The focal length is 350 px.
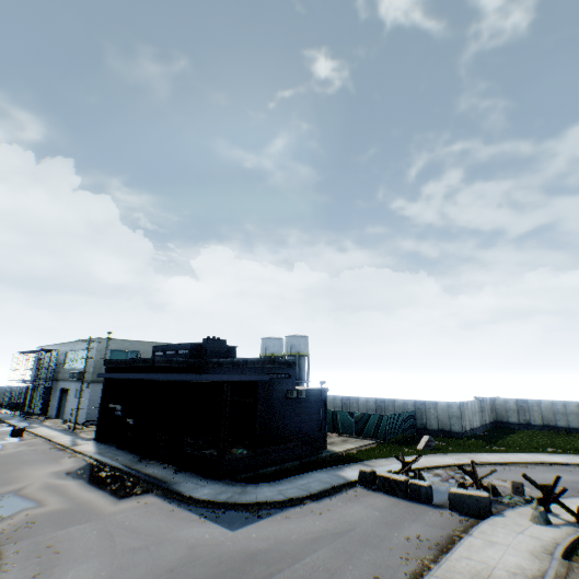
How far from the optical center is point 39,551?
13.2 m

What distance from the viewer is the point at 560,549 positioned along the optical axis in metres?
12.0

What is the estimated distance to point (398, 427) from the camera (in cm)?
3455

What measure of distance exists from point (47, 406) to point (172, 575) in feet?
168

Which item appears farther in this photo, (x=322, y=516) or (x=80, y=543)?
(x=322, y=516)

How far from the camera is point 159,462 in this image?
82.3 feet

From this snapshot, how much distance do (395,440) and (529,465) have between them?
11.2 m

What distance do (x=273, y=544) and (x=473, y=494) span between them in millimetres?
9583

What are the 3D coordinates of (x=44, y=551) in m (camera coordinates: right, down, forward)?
(-8.64, 9.40, 13.23)

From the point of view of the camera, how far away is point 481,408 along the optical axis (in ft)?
129

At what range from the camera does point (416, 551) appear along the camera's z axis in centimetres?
1262

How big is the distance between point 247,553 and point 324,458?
50.0 ft

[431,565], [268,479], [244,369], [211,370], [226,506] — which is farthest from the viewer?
[211,370]

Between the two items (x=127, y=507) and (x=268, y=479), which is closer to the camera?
(x=127, y=507)

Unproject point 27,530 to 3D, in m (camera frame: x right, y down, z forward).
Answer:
(-10.43, 9.79, 14.99)

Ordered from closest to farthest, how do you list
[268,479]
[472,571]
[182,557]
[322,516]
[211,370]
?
[472,571] < [182,557] < [322,516] < [268,479] < [211,370]

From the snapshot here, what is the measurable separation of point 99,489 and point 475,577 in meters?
18.7

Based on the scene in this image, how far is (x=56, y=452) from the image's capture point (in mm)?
29295

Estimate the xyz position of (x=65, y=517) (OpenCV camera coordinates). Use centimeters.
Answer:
(-977, 1013, 1627)

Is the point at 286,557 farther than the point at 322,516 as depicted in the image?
No

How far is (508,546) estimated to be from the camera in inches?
487

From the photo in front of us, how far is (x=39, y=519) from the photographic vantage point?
1608cm

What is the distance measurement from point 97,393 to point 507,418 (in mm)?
49324
